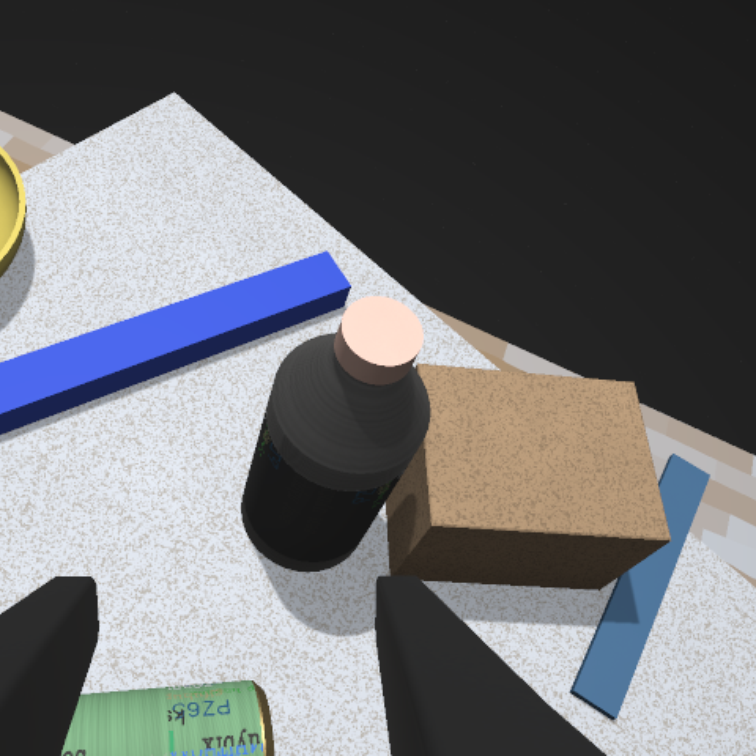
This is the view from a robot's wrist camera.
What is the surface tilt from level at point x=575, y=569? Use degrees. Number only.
90
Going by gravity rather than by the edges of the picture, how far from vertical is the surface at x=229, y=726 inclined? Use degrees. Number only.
79
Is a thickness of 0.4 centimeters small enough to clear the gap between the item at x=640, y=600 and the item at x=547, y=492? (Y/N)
Y
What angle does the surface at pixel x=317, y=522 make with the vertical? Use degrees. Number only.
0
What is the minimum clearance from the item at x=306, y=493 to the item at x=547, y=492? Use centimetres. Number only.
1.0
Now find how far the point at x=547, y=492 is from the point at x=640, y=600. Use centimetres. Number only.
10.5
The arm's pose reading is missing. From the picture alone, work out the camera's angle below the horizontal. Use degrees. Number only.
55
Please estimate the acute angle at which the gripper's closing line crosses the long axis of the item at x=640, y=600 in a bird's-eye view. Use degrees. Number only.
58
